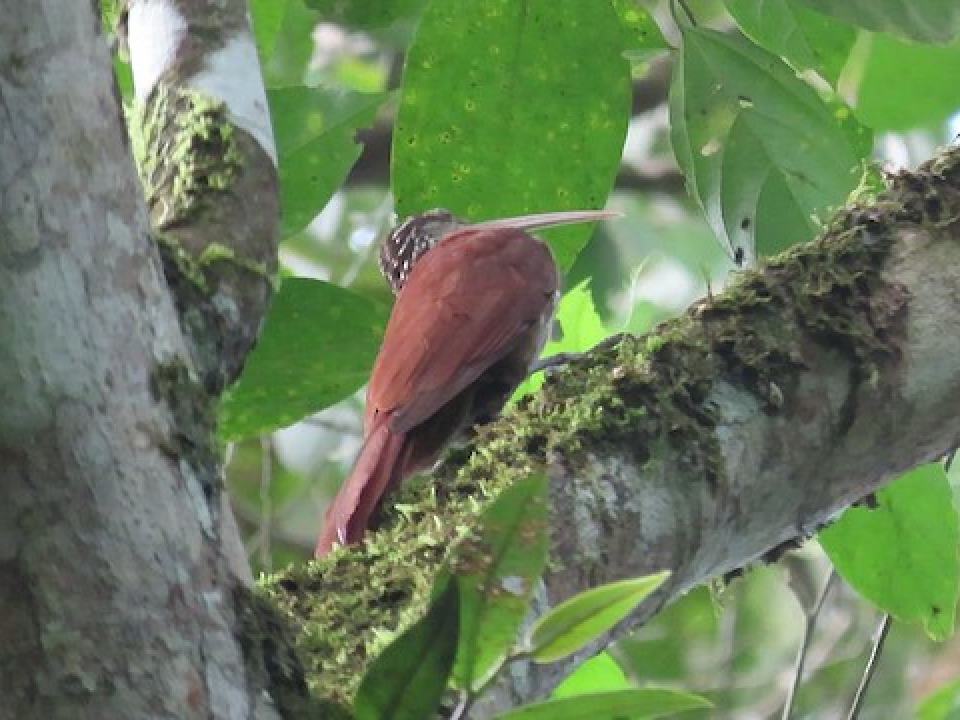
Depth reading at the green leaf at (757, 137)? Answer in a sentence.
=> Relative to the camera, the green leaf at (757, 137) sits at a depth of 1187 millimeters.
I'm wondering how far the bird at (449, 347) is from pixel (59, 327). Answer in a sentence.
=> The vector from pixel (59, 327) to the bird at (449, 347) has a length of 426 millimeters.
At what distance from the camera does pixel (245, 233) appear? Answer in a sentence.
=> From the look of it, pixel (245, 233) is 1030 millimeters from the camera.
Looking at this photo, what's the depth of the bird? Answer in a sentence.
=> Measured from the camera, the bird is 1269 millimeters away.
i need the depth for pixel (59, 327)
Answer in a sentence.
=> The distance between the lens and pixel (59, 327) is 859 millimeters.
